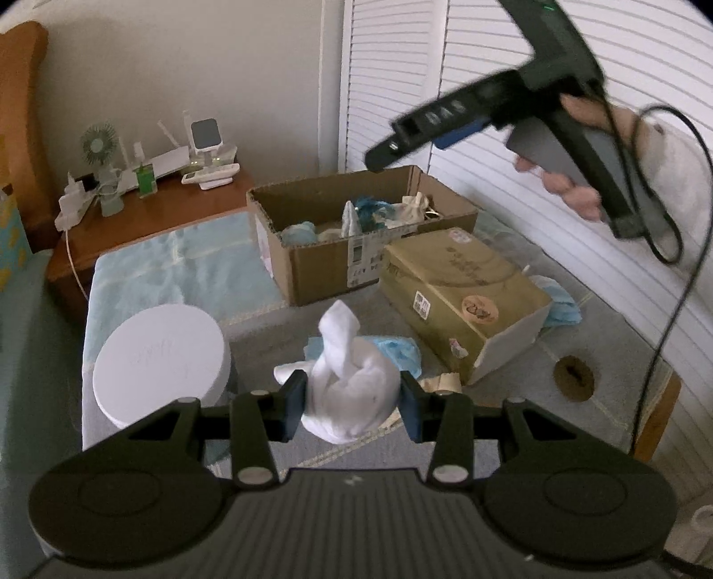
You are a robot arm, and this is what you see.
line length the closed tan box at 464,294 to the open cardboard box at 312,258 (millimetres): 128
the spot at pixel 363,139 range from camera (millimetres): 845
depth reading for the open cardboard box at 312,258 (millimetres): 280
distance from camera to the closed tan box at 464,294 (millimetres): 244
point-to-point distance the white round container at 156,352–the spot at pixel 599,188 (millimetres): 291
